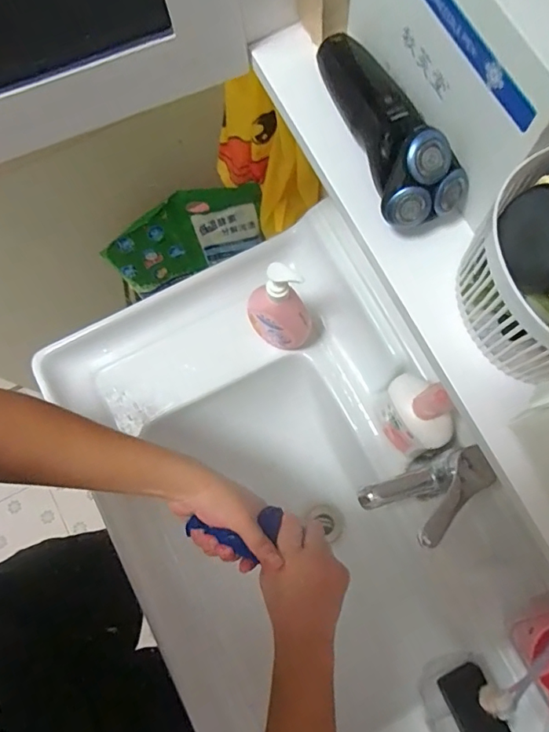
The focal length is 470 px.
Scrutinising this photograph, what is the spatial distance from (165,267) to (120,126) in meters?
0.23

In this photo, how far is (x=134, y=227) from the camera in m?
0.73

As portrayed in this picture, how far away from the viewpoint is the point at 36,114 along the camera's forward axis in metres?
0.36

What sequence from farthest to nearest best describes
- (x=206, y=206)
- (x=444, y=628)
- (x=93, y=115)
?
(x=206, y=206), (x=444, y=628), (x=93, y=115)

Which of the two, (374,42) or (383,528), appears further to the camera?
(383,528)

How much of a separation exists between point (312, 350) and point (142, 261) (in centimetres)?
32.1

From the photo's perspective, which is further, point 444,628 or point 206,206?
point 206,206

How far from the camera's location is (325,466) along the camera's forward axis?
78.9 centimetres

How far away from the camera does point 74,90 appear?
1.158 ft

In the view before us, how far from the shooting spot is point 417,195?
29.8 centimetres

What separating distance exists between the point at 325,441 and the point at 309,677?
16.67 inches

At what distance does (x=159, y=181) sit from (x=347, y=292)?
1.471 ft

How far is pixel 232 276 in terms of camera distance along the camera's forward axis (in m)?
0.69

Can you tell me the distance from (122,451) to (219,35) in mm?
349

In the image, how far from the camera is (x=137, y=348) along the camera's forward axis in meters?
0.69

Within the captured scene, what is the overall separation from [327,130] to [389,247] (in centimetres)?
10.2

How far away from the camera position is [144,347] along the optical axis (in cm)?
69.5

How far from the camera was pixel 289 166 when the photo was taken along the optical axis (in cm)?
66.9

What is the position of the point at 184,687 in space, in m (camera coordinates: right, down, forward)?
(-0.133, 0.482, 0.684)

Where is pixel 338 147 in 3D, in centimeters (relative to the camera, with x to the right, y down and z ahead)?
(5.0, -16.4, 36.5)

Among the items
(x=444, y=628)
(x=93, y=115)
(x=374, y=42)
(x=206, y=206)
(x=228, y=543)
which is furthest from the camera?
(x=206, y=206)

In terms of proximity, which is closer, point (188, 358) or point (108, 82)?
point (108, 82)

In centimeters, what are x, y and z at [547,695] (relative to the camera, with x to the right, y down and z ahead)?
(28.1, 33.9, 44.6)
